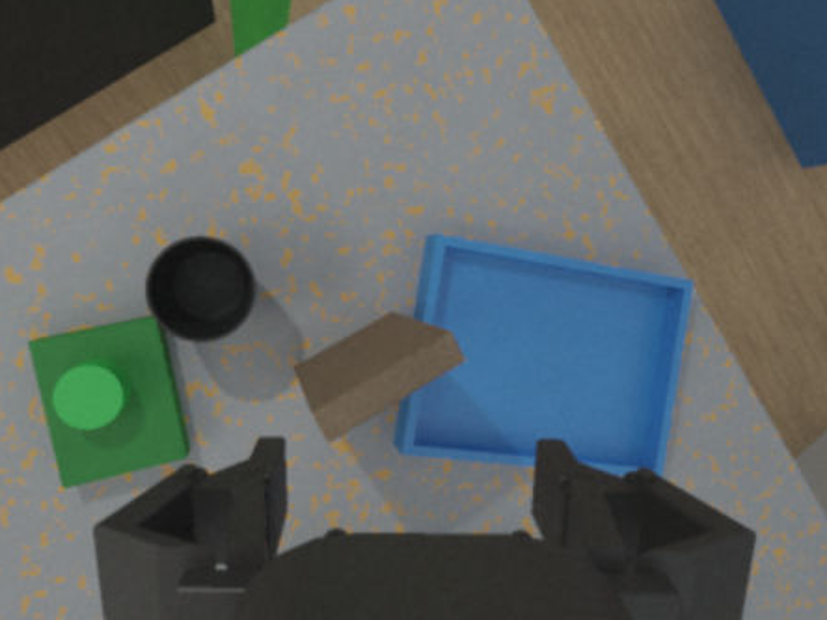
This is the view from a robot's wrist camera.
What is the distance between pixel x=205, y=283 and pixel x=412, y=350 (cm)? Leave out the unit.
12
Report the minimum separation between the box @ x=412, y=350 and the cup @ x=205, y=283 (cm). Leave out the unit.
4
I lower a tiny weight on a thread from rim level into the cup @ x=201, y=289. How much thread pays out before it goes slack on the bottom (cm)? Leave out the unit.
4
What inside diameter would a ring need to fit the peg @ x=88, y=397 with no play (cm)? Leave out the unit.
3
